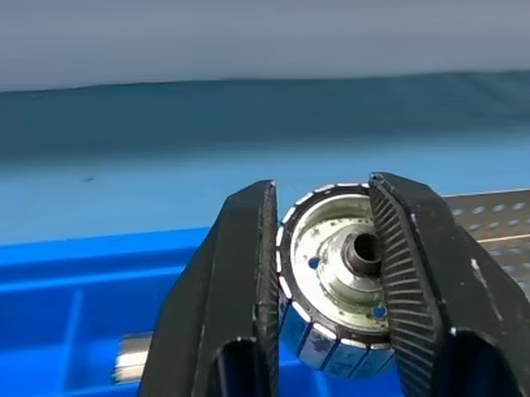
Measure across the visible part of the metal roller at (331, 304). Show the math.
Real size ≈ 3.4 cm
Endpoints: (320, 189), (339, 374)
Size in the image = √((339 − 320)² + (374 − 189)²) = 186 px
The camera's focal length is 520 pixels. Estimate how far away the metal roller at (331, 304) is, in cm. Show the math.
Depth = focal length × real size ÷ size in the image = 520 × 3.4 ÷ 186 = 9.5 cm
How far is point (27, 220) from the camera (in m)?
0.352
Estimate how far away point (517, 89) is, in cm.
57.9
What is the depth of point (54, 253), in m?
0.243
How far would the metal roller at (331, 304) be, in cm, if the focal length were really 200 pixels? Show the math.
Depth = focal length × real size ÷ size in the image = 200 × 3.4 ÷ 186 = 3.7 cm
